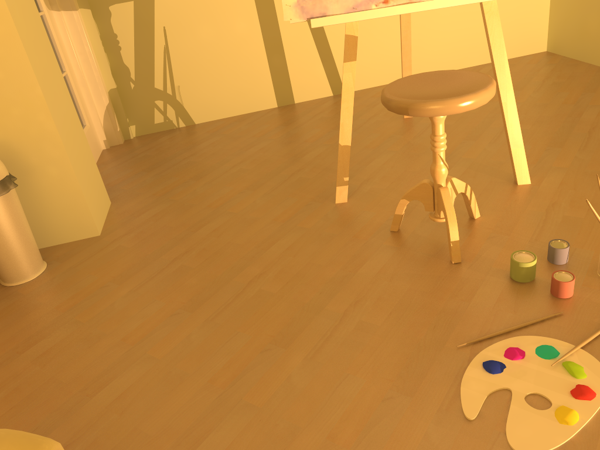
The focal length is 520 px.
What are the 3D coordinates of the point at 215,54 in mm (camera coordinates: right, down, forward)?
(-547, -1108, 3383)

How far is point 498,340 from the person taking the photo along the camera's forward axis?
1.39 meters

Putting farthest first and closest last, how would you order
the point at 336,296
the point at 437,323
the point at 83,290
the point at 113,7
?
the point at 113,7 → the point at 83,290 → the point at 336,296 → the point at 437,323

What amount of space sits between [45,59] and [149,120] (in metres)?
1.37

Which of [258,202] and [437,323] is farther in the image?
[258,202]

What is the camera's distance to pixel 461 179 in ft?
7.34

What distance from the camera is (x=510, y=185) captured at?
6.95ft

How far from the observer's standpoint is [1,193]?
74.5 inches

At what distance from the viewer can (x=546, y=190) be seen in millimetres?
2039

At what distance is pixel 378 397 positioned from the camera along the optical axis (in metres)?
1.29

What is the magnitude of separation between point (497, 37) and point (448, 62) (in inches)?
72.0

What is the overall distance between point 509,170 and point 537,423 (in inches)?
52.5

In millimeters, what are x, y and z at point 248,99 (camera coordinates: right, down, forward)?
(-355, -859, 3552)

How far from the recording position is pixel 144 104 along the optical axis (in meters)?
3.45

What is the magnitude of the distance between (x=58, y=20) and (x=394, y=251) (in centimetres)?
245

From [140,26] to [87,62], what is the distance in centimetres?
39

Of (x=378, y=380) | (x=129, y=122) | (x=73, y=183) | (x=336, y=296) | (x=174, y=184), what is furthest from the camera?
(x=129, y=122)

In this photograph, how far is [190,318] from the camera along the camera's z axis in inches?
66.5

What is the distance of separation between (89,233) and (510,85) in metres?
1.85

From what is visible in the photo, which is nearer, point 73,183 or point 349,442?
point 349,442

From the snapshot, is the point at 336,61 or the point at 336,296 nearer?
the point at 336,296

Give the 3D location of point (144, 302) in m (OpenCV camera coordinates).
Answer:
(-0.54, 0.27, 1.81)

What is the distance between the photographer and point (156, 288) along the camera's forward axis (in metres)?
1.87
